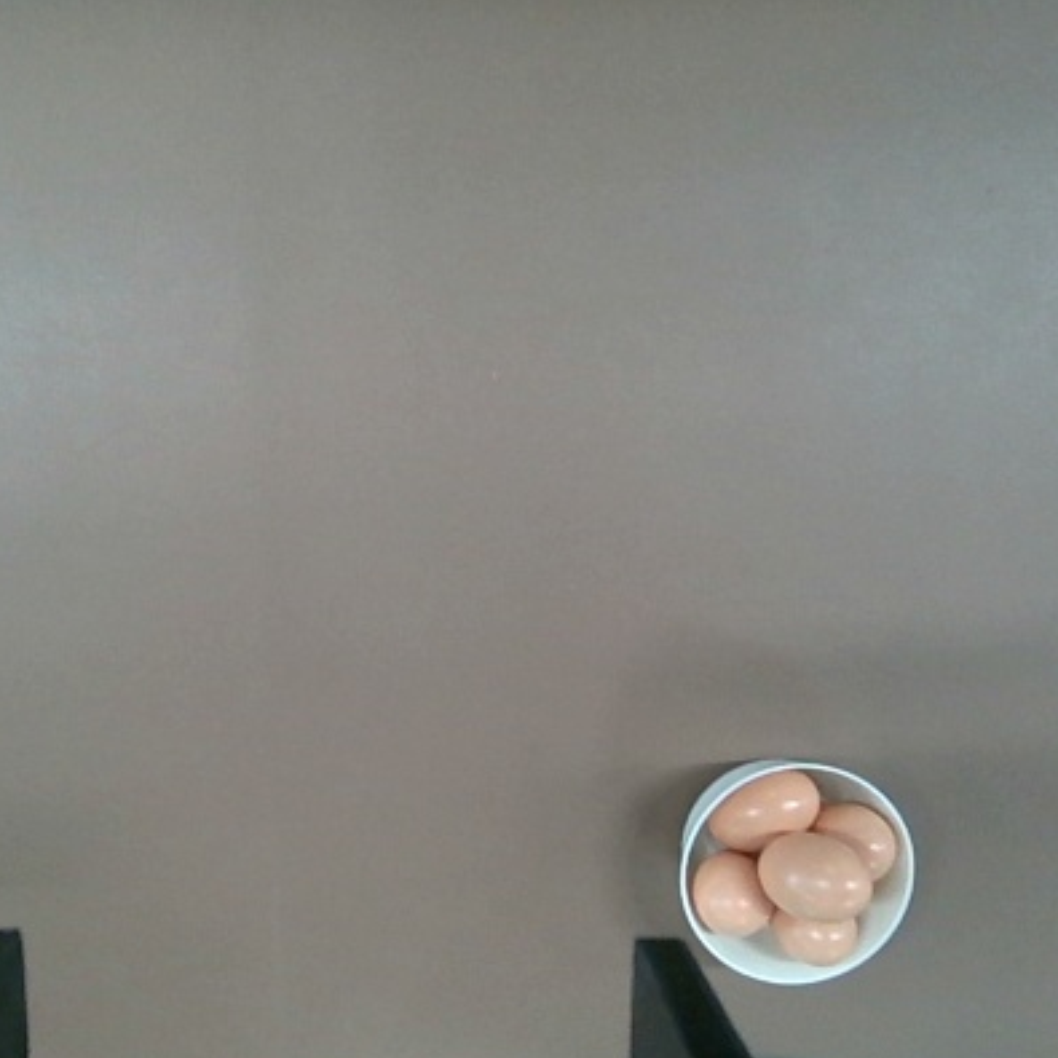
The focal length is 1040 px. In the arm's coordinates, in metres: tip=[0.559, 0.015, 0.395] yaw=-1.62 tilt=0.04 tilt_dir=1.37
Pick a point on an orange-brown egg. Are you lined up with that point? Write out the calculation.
Orange-brown egg: pixel (729, 898)
Spot straight below the gripper: (406, 611)
Gap right in the picture ≈ 0.164 m
Gap up in the picture ≈ -0.144 m
Picture right, in the arm's axes = (cos(yaw), sin(yaw)) = (cos(-1.62), sin(-1.62)) = (-0.049, -0.999)
Picture up, in the arm's axes = (-sin(yaw), cos(yaw)) = (0.999, -0.049)
Move = gap right × picture right + gap up × picture up = 0.164 × (-0.049, -0.999) + (-0.144) × (0.999, -0.049) = (-0.152, -0.157) m
Target = tip + move = (0.559, 0.015) + (-0.152, -0.157) = (0.407, -0.142) m
Distance to move = √((-0.152)² + (-0.157)²) = 0.219 m
Lined up (within 0.02 m)? 0.219 ≥ 0.02, so no
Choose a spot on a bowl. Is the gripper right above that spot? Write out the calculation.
Bowl: pixel (753, 954)
Spot straight below the gripper: (406, 611)
Gap right in the picture ≈ 0.180 m
Gap up in the picture ≈ -0.178 m
Picture right, in the arm's axes = (cos(yaw), sin(yaw)) = (cos(-1.62), sin(-1.62)) = (-0.049, -0.999)
Picture up, in the arm's axes = (-sin(yaw), cos(yaw)) = (0.999, -0.049)
Move = gap right × picture right + gap up × picture up = 0.180 × (-0.049, -0.999) + (-0.178) × (0.999, -0.049) = (-0.187, -0.171) m
Target = tip + move = (0.559, 0.015) + (-0.187, -0.171) = (0.372, -0.156) m
Distance to move = √((-0.187)² + (-0.171)²) = 0.253 m
Lined up (within 0.02 m)? 0.253 ≥ 0.02, so no
